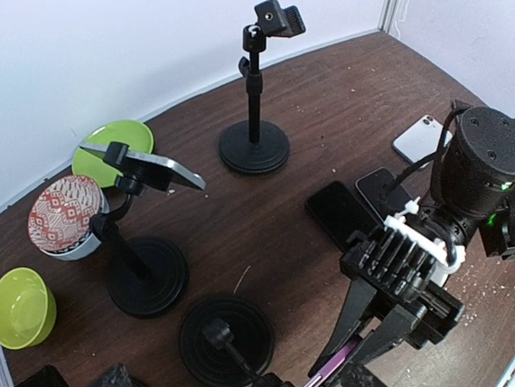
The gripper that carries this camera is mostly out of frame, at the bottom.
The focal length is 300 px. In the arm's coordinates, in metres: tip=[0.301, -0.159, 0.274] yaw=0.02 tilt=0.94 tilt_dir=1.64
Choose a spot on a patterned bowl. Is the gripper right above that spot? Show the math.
Patterned bowl: pixel (61, 212)
Going straight down, the gripper lands at: (253, 384)
Offset right in the picture: about -0.275 m
Offset up in the picture: about 0.216 m
Picture right, in the arm's axes = (cos(yaw), sin(yaw)) = (cos(0.02), sin(0.02)) = (1.000, 0.020)
Picture up, in the arm's axes = (-sin(yaw), cos(yaw)) = (-0.020, 1.000)
Move = offset right * picture right + offset up * picture up = -0.275 * (1.000, 0.020) + 0.216 * (-0.020, 1.000) = (-0.279, 0.210) m
Target = tip + move = (0.301, -0.159) + (-0.279, 0.210) = (0.022, 0.051) m
Distance to move = sqrt((-0.279)^2 + 0.210^2) = 0.349 m
Lined up (within 0.02 m)? 0.349 >= 0.02, so no
